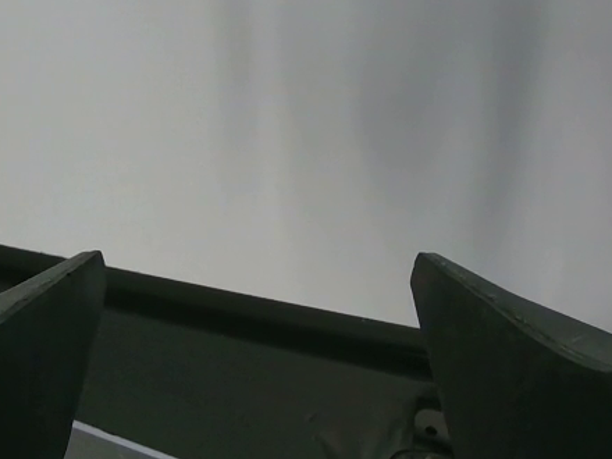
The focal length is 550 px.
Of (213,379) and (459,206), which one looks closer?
(459,206)

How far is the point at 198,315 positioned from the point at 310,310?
87 mm

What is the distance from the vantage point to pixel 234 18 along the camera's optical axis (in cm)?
30.3

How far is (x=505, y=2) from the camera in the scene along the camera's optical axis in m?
0.253

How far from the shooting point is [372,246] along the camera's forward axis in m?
0.319

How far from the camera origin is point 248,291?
36.2cm

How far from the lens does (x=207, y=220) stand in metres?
0.356

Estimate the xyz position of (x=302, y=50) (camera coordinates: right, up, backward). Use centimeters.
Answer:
(-0.2, 9.7, -29.5)

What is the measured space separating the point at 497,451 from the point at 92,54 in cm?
34.1

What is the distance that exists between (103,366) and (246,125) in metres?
0.244

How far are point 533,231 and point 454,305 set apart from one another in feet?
0.594

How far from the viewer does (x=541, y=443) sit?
89mm

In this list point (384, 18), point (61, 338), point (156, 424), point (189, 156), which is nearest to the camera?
point (61, 338)

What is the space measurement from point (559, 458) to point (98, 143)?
1.157 feet

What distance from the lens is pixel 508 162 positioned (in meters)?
0.277

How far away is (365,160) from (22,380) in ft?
0.765

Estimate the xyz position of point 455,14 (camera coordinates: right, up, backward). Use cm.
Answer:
(7.1, 10.3, -26.2)

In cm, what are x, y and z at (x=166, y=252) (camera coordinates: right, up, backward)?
(-9.9, -1.7, -37.9)

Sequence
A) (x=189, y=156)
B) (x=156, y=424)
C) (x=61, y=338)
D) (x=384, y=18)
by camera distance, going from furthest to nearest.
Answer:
(x=156, y=424) > (x=189, y=156) > (x=384, y=18) > (x=61, y=338)

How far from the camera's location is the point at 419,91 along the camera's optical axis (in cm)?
28.1

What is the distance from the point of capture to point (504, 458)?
10.2 centimetres

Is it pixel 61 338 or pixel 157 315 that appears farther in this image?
pixel 157 315

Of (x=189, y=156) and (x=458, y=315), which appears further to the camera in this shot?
(x=189, y=156)
